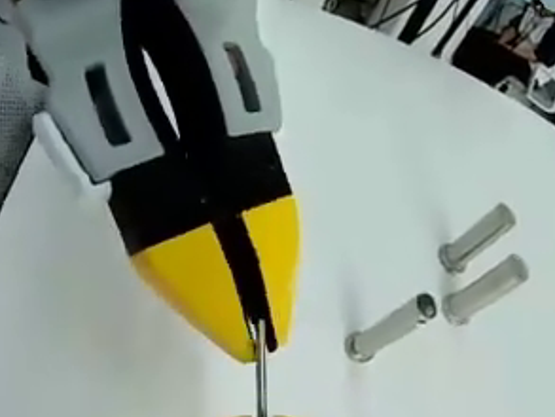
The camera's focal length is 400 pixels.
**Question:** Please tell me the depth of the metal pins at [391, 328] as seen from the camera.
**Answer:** 18.6 cm

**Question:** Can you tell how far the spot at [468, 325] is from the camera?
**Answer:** 25.8 cm

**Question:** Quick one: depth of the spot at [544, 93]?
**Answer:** 206.3 cm

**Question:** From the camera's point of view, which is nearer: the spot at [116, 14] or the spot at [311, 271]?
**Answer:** The spot at [116, 14]

